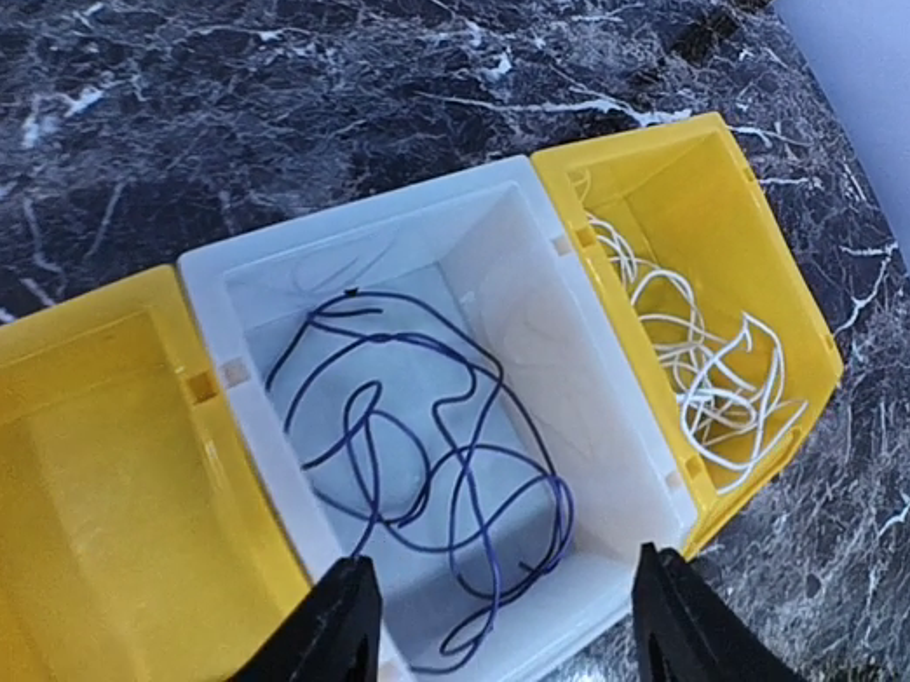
Where is the white bin at (x=471, y=241) left-right relative to the gripper fingers, and how far?
Answer: left: 0.012 metres
Where is the yellow bin at (x=673, y=185) left-right relative to the gripper fingers, and how far?
Answer: right: 0.087 metres
With 0.14 metres more along my pointing direction, would I still be short of the yellow bin at (x=673, y=185)? Answer yes or no.
Answer: yes
How far ahead of the fingertips, along the gripper's axis, is the white bin at (x=471, y=241)?
Answer: around 0.149 metres
